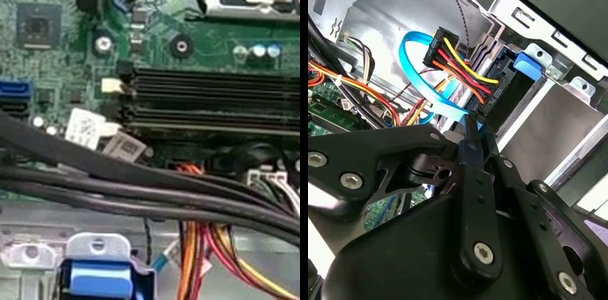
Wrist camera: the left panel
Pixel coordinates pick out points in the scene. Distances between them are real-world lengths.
> How far is it from point (266, 146) over to point (285, 110)?
about 1.4 inches
> I want to know how far point (81, 3) is from the camera.
about 11.0 inches
> I want to know how far point (248, 17) is from the camera.
about 12.5 inches
> How far from the camera would you say point (158, 84) is?
about 12.0 inches
